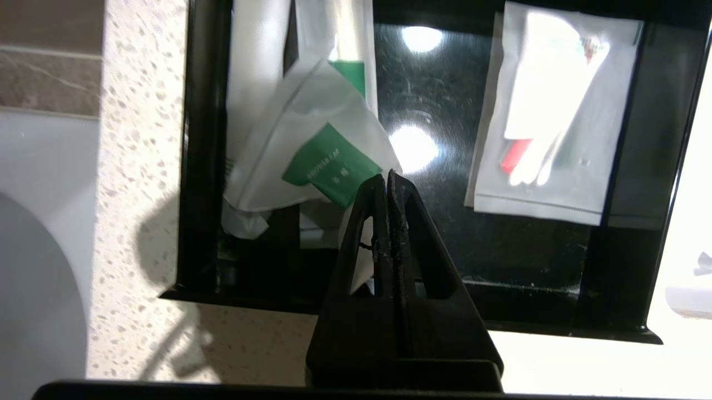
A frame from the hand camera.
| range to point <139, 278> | 195 millimeters. |
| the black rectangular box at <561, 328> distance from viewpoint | 152 millimeters. |
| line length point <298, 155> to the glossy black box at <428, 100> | 73 millimeters. |
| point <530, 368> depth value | 202 millimeters. |
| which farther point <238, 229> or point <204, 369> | Point <204, 369>. |
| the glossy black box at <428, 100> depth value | 179 millimeters. |
